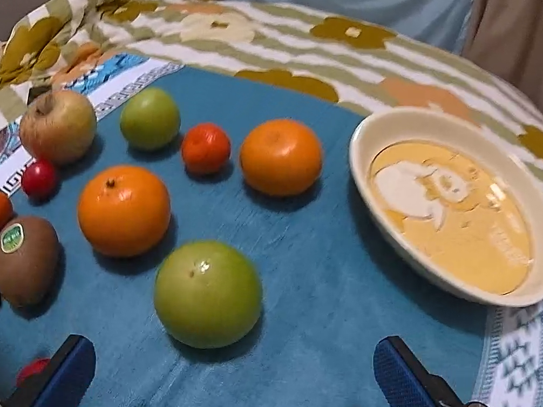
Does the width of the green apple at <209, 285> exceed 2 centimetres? yes
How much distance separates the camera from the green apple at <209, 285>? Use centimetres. 14.1 centimetres
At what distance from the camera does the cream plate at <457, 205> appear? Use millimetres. 223 millimetres
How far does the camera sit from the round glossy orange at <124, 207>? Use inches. 7.0 inches
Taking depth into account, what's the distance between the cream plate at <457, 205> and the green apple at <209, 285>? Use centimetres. 21.5 centimetres
